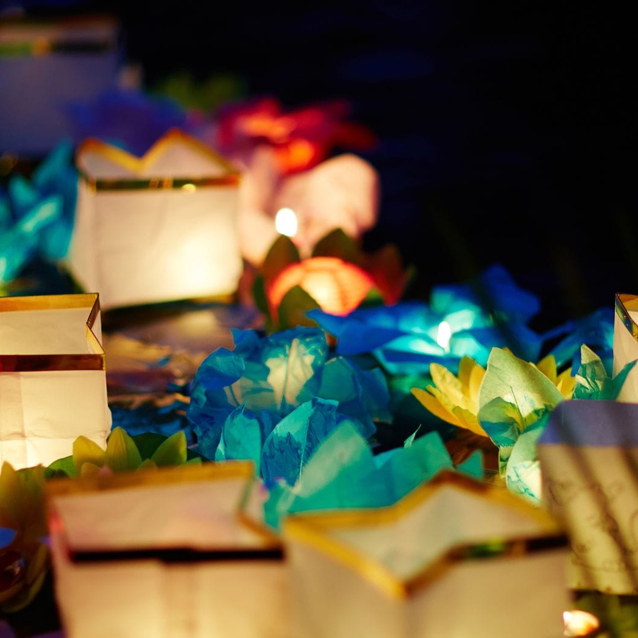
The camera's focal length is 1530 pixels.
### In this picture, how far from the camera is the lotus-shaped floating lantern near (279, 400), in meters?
The camera sees the lotus-shaped floating lantern near (279, 400) at a depth of 1.206 m.

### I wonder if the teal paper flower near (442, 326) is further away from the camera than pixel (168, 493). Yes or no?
yes

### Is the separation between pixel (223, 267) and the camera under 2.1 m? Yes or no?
yes

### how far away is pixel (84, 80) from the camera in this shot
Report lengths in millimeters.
The z-distance from the camera to pixel (84, 80) is 2155 mm.

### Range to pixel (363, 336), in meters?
The camera is separated from pixel (363, 336) by 1.284 m.

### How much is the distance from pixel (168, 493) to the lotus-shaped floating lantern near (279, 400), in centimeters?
distance from pixel (168, 493) to the lotus-shaped floating lantern near (279, 400) is roughly 31.6 cm

